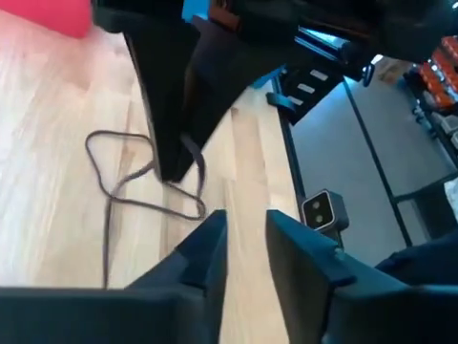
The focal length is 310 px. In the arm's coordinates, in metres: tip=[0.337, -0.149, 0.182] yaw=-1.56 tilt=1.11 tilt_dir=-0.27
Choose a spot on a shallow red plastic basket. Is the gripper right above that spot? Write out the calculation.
Shallow red plastic basket: pixel (61, 14)
Going straight down, the gripper lands at: (116, 334)
Gap right in the picture ≈ -0.140 m
Gap up in the picture ≈ 0.313 m
Picture right, in the arm's axes = (cos(yaw), sin(yaw)) = (cos(-1.56), sin(-1.56)) = (0.011, -1.000)
Picture up, in the arm's axes = (-sin(yaw), cos(yaw)) = (1.000, 0.011)
Move = gap right × picture right + gap up × picture up = -0.140 × (0.011, -1.000) + 0.313 × (1.000, 0.011) = (0.311, 0.143) m
Goal = tip + move = (0.337, -0.149) + (0.311, 0.143) = (0.648, -0.006) m
Length of the move = √(0.311² + 0.143²) = 0.342 m
Lined up (within 0.02 m)? 0.342 ≥ 0.02, so no
